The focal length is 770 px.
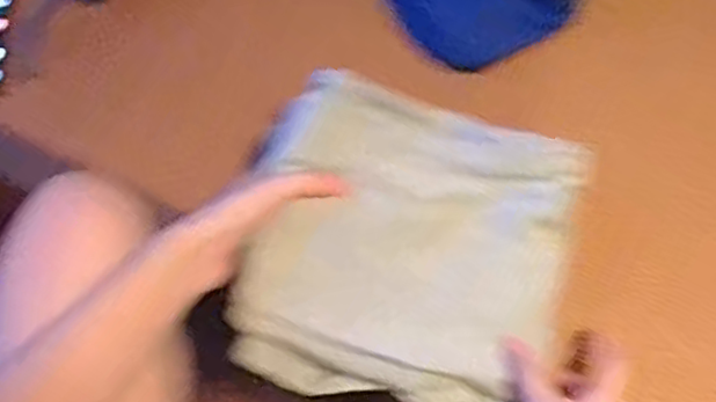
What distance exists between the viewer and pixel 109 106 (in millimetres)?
697

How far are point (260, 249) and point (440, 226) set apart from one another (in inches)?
5.19

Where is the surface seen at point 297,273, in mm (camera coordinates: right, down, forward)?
(-43, 51, 540)

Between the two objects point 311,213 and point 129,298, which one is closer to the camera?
point 129,298

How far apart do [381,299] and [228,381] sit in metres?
0.411

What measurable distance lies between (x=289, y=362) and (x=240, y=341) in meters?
0.039

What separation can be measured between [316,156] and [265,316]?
11.8 centimetres

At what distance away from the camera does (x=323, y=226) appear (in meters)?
0.540

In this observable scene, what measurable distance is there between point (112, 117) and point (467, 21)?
0.341m

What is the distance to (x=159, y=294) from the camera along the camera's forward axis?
18.99 inches

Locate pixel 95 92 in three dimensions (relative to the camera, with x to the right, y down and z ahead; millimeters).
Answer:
(-241, -100, 694)

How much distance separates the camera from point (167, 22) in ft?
2.280

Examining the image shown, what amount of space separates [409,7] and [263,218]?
291 mm

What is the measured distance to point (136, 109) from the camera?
2.304ft

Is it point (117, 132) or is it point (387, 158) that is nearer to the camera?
point (387, 158)

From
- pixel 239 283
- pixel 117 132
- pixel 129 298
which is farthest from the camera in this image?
pixel 117 132

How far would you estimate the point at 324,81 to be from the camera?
58.3 centimetres

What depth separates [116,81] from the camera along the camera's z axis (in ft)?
2.271

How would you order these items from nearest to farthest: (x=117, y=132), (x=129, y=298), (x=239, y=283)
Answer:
1. (x=129, y=298)
2. (x=239, y=283)
3. (x=117, y=132)

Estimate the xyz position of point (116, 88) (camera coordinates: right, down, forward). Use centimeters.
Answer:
(-22.1, -10.3, 69.3)

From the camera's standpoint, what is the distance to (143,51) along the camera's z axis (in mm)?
698

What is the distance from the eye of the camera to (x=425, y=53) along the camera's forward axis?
738mm
